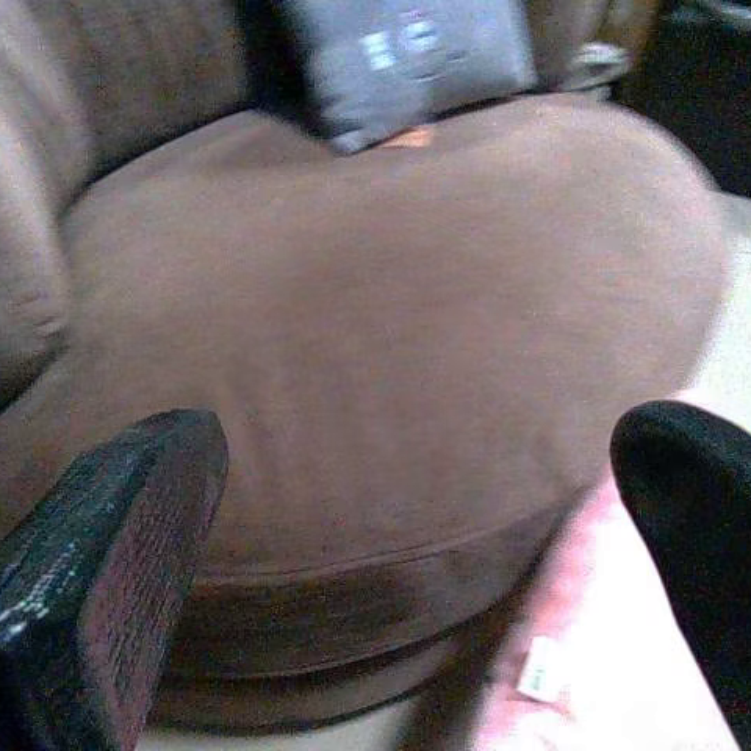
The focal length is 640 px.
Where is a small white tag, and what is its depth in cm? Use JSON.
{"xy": [543, 676], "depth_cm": 35.7}
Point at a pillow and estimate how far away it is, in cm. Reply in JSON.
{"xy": [390, 63], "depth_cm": 59.4}
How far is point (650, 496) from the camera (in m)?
0.095
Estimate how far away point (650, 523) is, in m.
0.096
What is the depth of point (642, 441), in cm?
9.6
